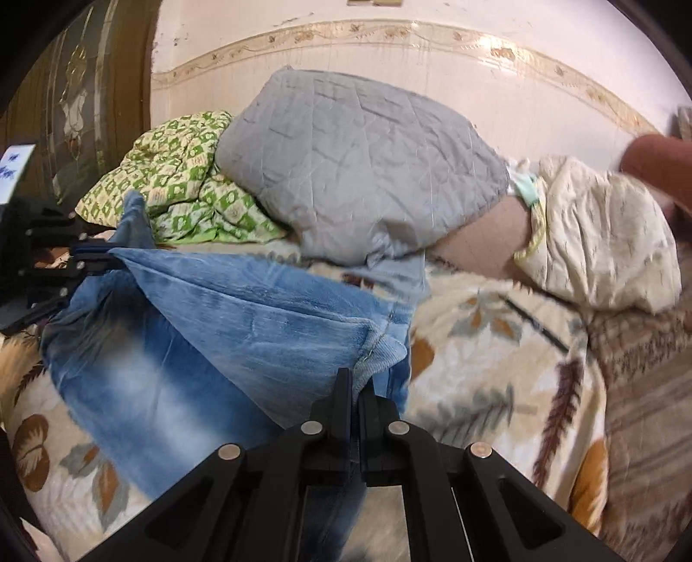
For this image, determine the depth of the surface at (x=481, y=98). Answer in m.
0.487 meters
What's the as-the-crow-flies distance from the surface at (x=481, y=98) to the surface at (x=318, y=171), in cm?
54.3 centimeters
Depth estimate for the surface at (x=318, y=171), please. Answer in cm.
37.4 centimeters
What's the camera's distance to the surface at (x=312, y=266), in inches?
16.0 inches
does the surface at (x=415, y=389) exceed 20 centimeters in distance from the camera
yes
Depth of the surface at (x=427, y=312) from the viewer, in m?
0.358 meters
